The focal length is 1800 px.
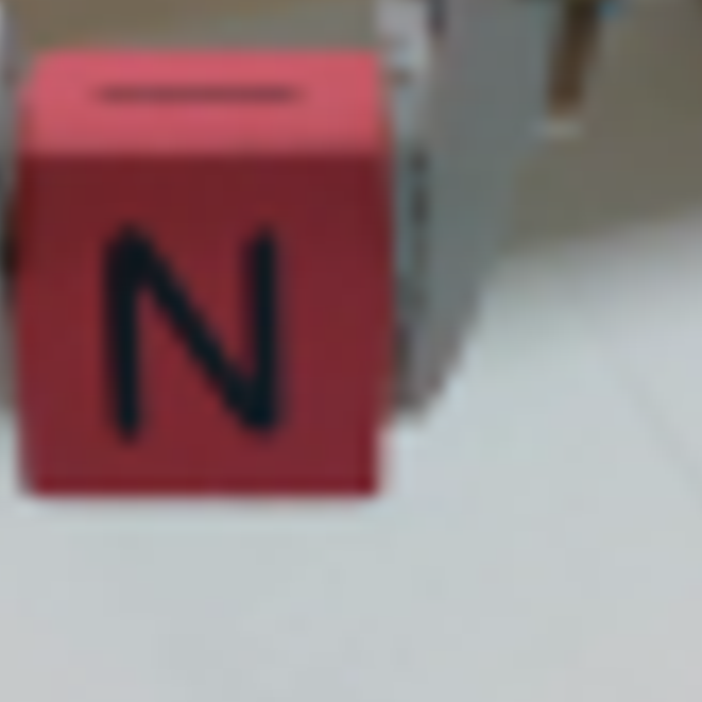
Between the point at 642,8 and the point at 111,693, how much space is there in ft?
0.682

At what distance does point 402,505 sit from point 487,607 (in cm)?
2.4

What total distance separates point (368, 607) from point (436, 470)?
0.031 m

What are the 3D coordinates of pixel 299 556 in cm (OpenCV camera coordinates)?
(-0.8, 3.3, 29.0)

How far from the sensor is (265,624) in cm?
28.0

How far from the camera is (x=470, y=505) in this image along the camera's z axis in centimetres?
29.9

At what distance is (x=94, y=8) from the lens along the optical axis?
0.278 metres

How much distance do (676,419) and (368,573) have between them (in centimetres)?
6.5

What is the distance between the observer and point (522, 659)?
279mm

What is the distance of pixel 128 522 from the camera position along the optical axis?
0.293m

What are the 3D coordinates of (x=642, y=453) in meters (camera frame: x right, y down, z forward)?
(0.049, 0.017, 0.311)

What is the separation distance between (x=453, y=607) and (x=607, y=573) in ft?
0.087

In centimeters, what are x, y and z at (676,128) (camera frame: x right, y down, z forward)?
(6.7, -4.6, 37.4)

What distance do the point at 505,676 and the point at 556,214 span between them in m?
0.109

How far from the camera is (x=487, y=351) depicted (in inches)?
12.80

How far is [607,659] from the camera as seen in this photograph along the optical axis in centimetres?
28.0

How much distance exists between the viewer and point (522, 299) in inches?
13.23

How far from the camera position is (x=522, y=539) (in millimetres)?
295
